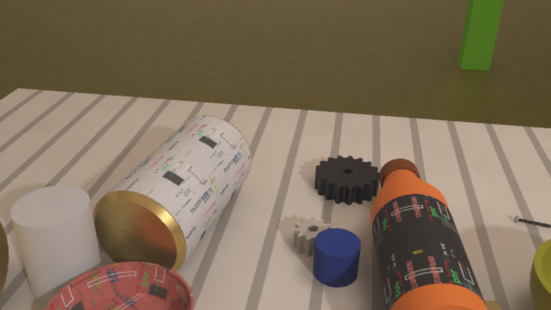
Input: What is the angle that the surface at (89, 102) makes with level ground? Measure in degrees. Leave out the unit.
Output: 0
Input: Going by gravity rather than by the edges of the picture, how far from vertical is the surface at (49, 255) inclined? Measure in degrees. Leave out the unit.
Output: 0
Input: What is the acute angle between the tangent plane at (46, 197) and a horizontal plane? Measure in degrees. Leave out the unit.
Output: 0
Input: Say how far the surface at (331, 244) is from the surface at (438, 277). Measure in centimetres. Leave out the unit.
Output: 8.2
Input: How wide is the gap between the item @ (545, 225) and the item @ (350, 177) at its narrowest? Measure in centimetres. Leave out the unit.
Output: 10.5
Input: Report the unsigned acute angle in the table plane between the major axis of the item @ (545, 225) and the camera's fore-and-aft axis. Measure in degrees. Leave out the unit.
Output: 69
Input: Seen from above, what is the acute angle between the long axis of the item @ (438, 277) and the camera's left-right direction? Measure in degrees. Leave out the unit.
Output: 87
